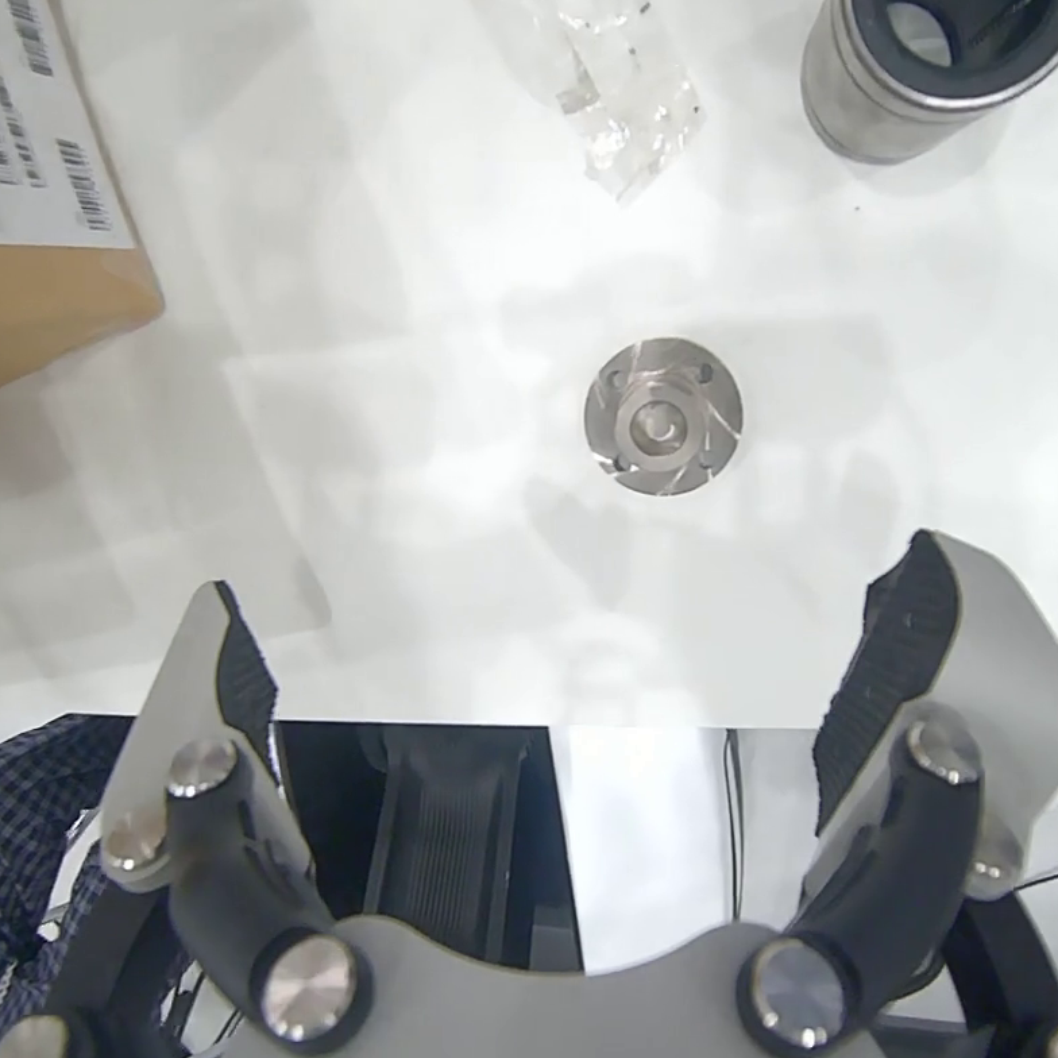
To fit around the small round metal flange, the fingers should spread 5.8 centimetres.
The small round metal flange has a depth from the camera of 23.4 centimetres.
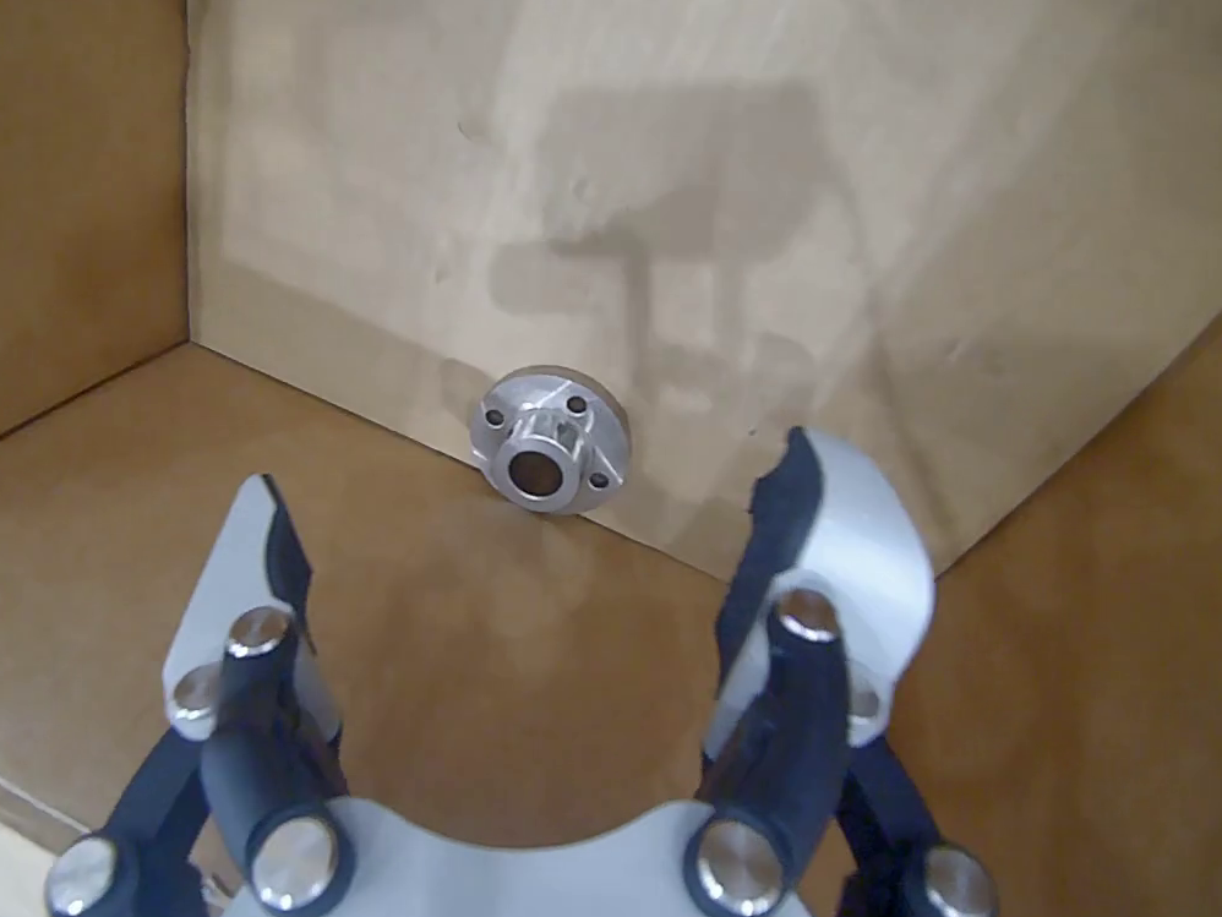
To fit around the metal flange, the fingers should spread 5.6 centimetres.
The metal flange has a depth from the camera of 19.1 centimetres.
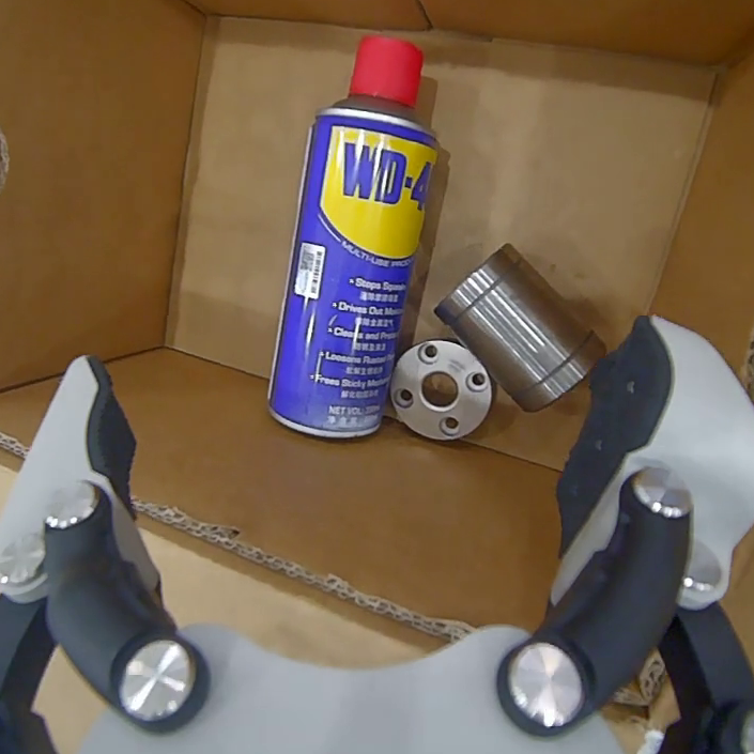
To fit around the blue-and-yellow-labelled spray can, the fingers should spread 6.2 centimetres.
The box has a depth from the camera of 24.0 centimetres.
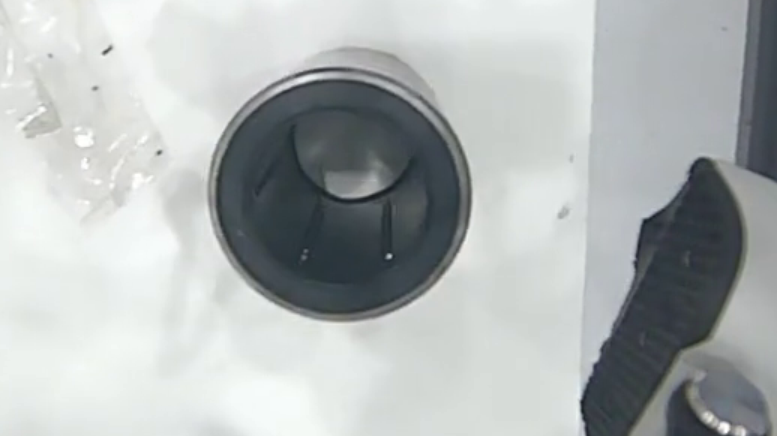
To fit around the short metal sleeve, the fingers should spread 5.0 centimetres.
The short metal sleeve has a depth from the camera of 15.1 centimetres.
